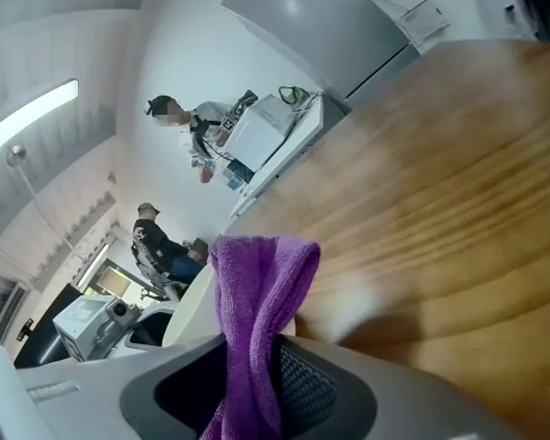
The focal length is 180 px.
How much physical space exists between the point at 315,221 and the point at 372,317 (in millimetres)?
165

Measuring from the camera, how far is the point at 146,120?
194.7 centimetres

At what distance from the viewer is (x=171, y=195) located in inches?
109.04

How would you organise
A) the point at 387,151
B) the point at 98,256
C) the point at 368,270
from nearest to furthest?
the point at 368,270
the point at 387,151
the point at 98,256

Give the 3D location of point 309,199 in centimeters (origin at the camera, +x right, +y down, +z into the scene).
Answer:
(6.1, -3.8, 32.5)

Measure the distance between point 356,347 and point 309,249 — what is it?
78 millimetres

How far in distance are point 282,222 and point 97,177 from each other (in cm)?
404.5

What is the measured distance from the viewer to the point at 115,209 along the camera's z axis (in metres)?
3.585

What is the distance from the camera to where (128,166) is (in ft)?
8.419

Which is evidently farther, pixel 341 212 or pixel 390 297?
pixel 341 212

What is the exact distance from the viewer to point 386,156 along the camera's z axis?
8.56 inches

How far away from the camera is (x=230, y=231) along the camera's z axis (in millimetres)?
780

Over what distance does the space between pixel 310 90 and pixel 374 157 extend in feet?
5.355

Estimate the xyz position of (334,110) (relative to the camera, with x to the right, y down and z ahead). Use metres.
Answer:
(0.367, -0.673, 1.040)

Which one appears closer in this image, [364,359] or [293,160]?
[364,359]

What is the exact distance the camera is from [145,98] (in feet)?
5.725

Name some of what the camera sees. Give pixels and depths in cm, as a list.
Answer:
- cloth (250, 307): 9.1 cm

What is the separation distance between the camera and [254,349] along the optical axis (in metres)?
0.077
